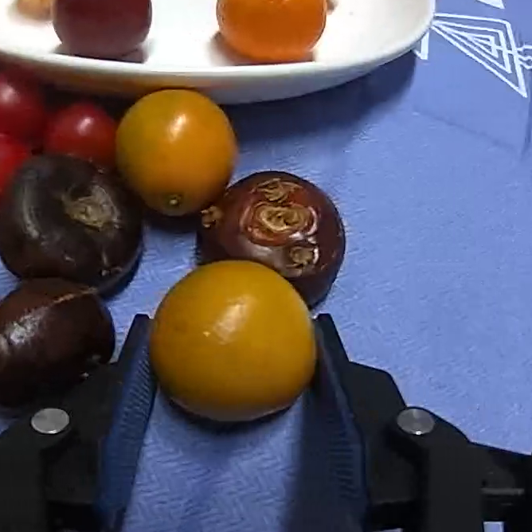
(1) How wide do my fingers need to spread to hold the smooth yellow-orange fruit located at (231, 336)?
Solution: To grasp the smooth yellow-orange fruit located at (231, 336), the gripper must open about 1.4 inches.
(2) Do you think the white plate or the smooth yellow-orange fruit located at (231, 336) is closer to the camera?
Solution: Comparing how far the white plate and the smooth yellow-orange fruit located at (231, 336) are from the camera, the nearer is the smooth yellow-orange fruit.
